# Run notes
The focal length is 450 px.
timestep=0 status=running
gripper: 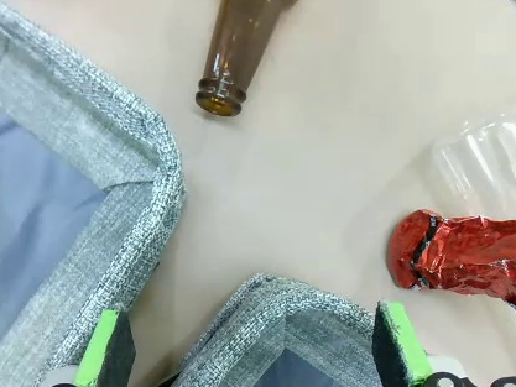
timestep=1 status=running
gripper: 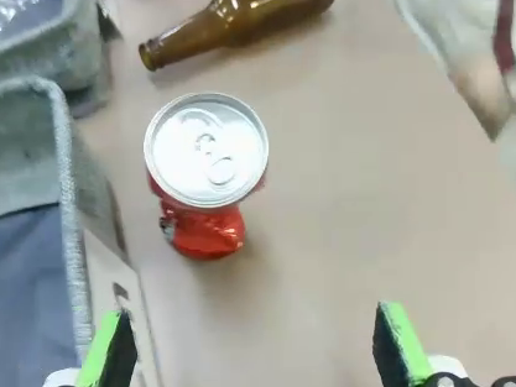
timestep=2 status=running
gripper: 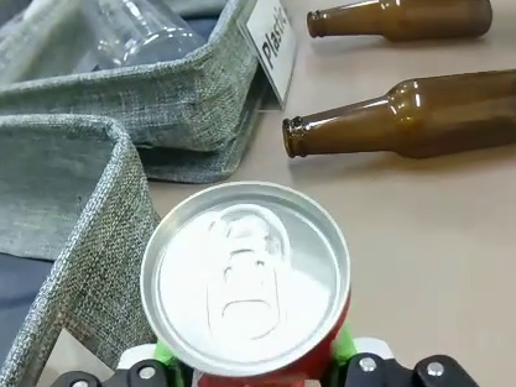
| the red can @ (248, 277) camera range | 119 millimeters. |
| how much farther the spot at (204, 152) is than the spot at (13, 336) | 87 millimeters. |
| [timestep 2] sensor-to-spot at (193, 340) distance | 111 millimeters. |
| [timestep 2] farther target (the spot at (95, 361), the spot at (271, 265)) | The spot at (95, 361). |
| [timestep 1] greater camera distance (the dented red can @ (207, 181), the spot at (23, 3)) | The spot at (23, 3). |
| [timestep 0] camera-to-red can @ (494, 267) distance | 196 millimeters. |
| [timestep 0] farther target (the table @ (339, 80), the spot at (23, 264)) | The table @ (339, 80). |
